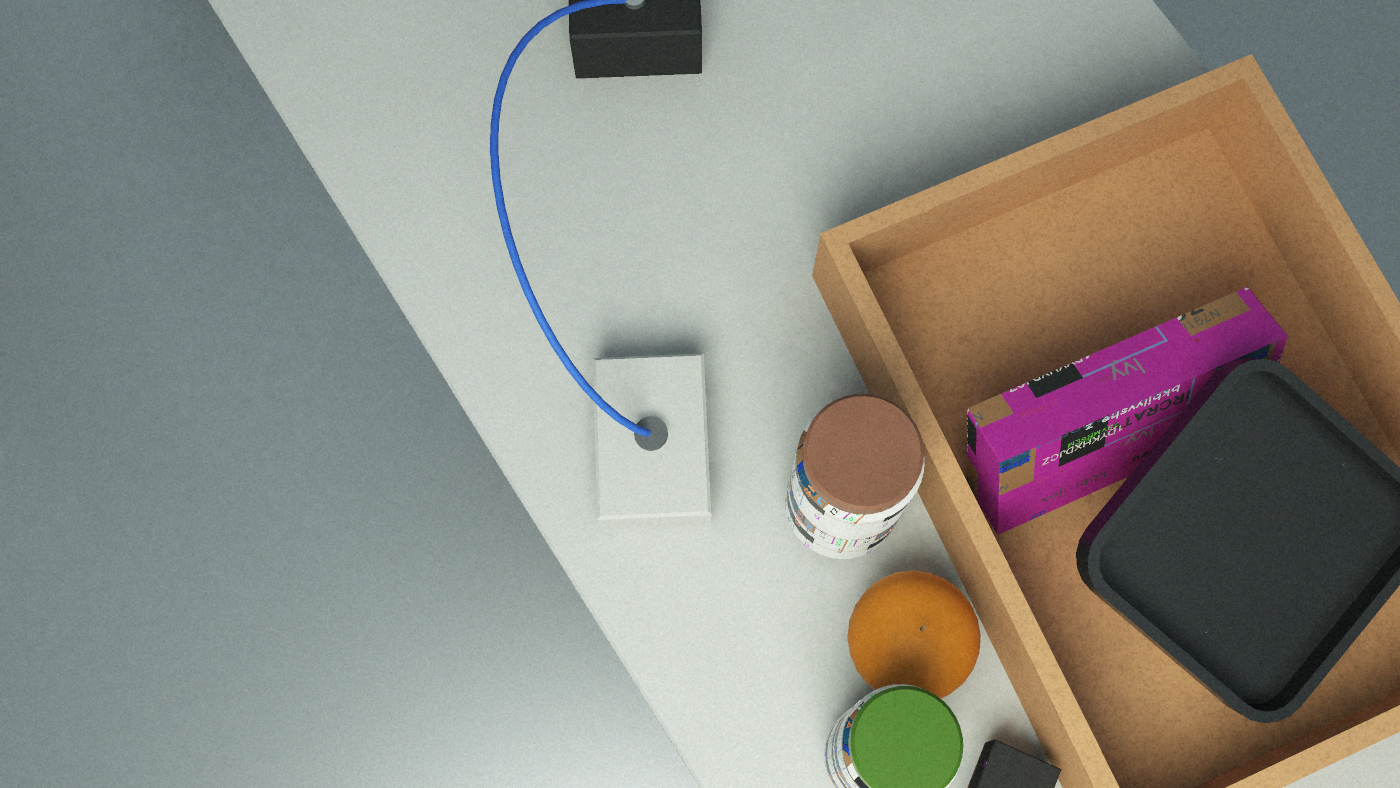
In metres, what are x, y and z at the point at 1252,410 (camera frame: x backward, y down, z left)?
(-0.887, 0.009, -0.314)

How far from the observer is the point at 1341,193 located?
1837mm

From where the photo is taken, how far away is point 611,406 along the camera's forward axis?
0.96 metres

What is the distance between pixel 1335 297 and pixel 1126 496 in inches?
9.05

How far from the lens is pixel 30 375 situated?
1.78 metres

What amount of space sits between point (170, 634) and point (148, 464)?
19.5 cm

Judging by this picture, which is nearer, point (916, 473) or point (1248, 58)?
point (916, 473)

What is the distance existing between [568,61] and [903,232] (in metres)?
0.27

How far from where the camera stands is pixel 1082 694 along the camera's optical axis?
3.101 ft

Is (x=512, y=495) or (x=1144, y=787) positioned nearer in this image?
(x=1144, y=787)

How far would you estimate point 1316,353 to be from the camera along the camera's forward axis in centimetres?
100.4

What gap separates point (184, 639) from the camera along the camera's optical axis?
5.560 ft

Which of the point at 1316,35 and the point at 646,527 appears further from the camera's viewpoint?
the point at 1316,35

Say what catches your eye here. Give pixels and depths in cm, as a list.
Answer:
- box (1104, 409): 89.6 cm
- tray (1251, 539): 89.1 cm

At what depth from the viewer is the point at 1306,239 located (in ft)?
3.23

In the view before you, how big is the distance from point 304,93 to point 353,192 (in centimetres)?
8.2

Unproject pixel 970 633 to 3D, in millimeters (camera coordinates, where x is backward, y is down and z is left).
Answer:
(-898, 138, -156)

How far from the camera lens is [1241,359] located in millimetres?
880
